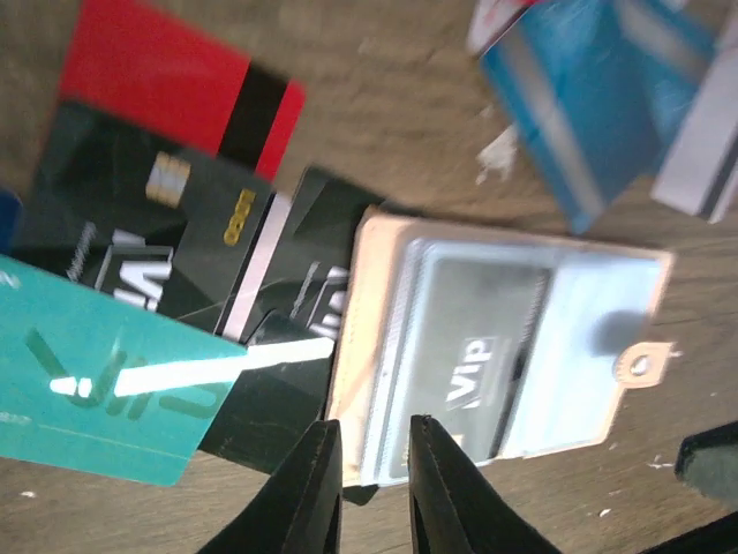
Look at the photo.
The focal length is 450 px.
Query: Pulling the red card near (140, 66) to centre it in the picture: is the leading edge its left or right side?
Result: right
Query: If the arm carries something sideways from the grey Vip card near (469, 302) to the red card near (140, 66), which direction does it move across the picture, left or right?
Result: left
